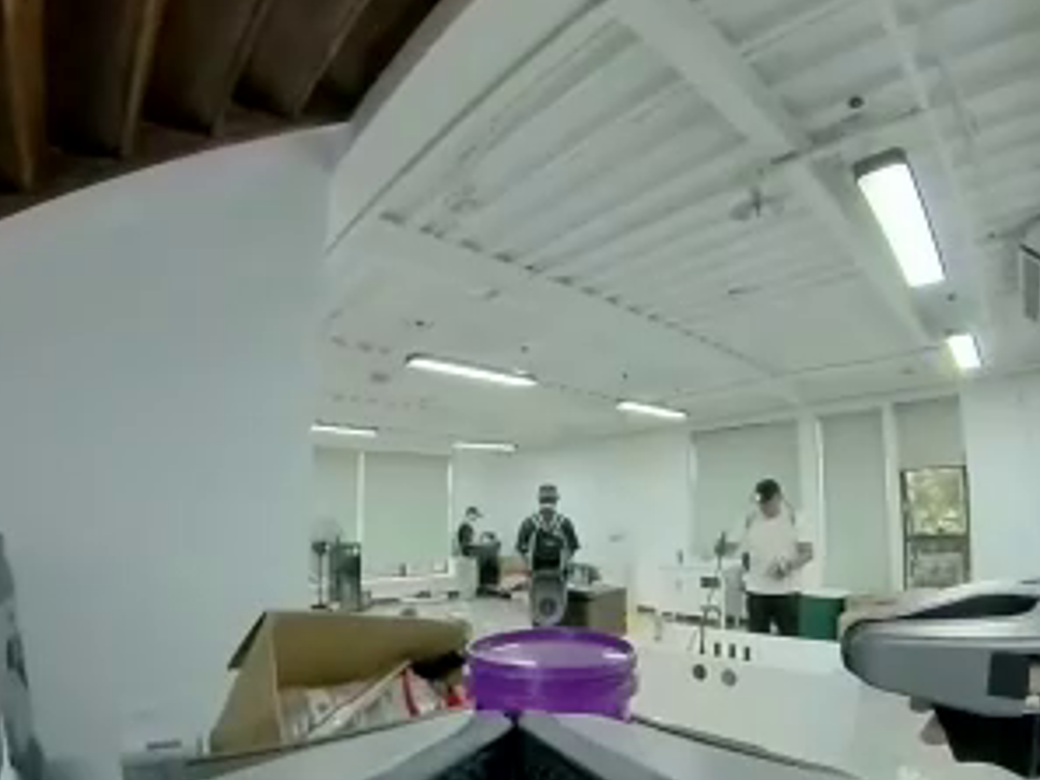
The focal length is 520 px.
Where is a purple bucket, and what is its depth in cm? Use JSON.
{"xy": [523, 669], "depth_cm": 42.2}
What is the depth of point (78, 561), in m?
1.141
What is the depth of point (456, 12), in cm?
112.1
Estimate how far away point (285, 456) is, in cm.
158.8
